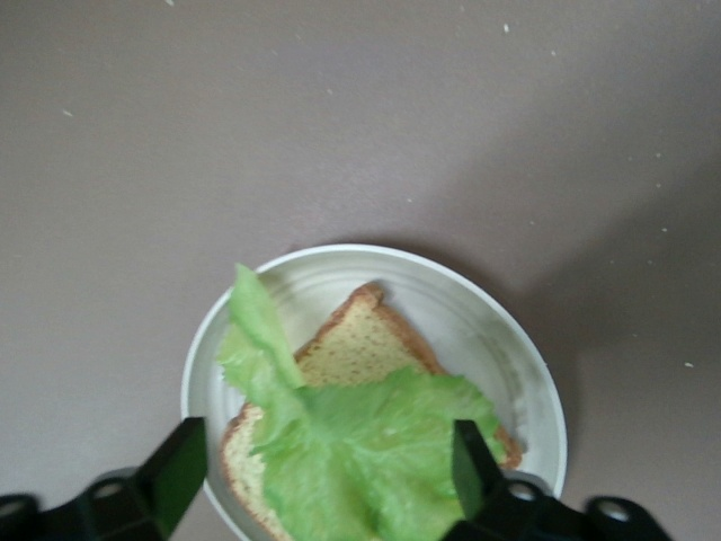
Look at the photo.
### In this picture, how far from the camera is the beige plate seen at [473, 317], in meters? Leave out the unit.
0.207

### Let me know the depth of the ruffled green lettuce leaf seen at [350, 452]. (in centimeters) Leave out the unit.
21.4

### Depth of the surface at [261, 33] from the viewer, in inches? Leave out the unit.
8.7

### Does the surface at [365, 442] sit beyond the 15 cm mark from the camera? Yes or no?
Yes

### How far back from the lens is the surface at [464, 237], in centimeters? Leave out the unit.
21.6

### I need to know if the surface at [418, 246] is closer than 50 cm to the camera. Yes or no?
Yes

